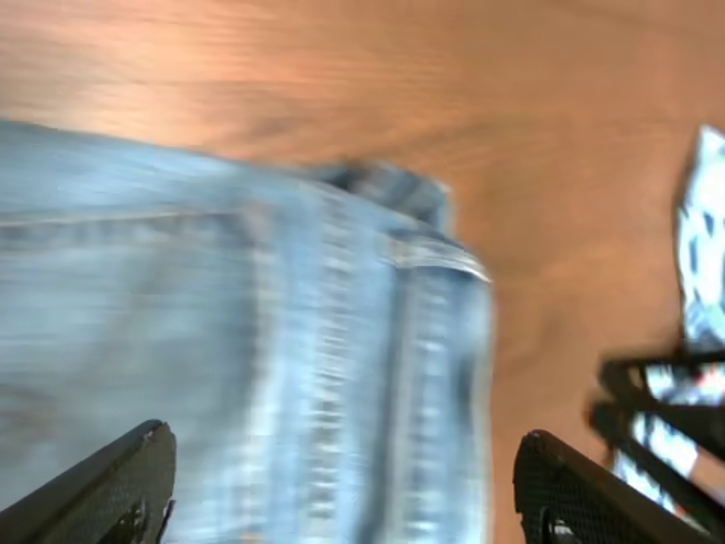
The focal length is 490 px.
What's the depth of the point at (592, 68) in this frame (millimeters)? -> I'd estimate 418 millimeters.
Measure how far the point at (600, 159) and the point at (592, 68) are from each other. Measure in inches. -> It's about 3.0 inches.
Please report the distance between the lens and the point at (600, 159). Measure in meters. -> Depth: 0.442 meters.
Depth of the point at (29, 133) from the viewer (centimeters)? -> The depth is 19.6 centimeters.
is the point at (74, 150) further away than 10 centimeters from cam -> yep
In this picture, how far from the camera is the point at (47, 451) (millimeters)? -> Roughly 214 millimeters.
